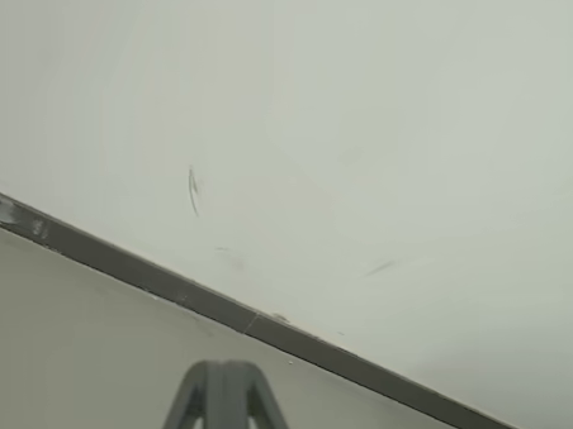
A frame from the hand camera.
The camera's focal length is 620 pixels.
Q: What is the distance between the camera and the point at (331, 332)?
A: 916 millimetres
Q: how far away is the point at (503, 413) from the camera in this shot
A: 995 millimetres
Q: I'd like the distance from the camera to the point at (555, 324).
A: 885 millimetres
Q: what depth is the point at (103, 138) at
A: 761 millimetres
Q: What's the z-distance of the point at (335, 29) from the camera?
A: 686 millimetres
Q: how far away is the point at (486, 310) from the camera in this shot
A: 879 millimetres
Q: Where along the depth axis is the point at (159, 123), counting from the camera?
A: 750 millimetres
